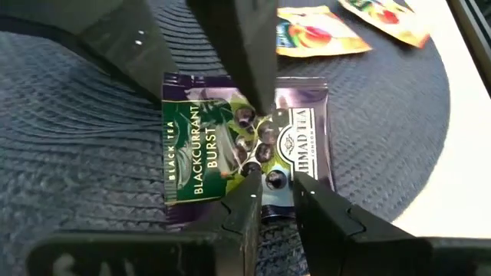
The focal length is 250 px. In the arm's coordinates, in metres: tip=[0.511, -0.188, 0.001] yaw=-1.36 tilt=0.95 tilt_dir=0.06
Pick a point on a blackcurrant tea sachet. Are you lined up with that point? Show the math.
Blackcurrant tea sachet: pixel (230, 146)
Spot straight below the gripper: (270, 183)
Gap right in the image ≈ -0.019 m
Gap up in the image ≈ 0.009 m
Image right, in the arm's axes = (cos(yaw), sin(yaw)) = (cos(-1.36), sin(-1.36)) = (0.209, -0.978)
Image up, in the arm's axes = (-sin(yaw), cos(yaw)) = (0.978, 0.209)
Move = gap right × image right + gap up × image up = -0.019 × (0.209, -0.978) + 0.009 × (0.978, 0.209) = (0.005, 0.020) m
New position = tip + move = (0.511, -0.188) + (0.005, 0.020) = (0.516, -0.168) m
Distance to move = √(0.005² + 0.020²) = 0.021 m
Lined up (within 0.02 m)? 0.021 ≥ 0.02, so no
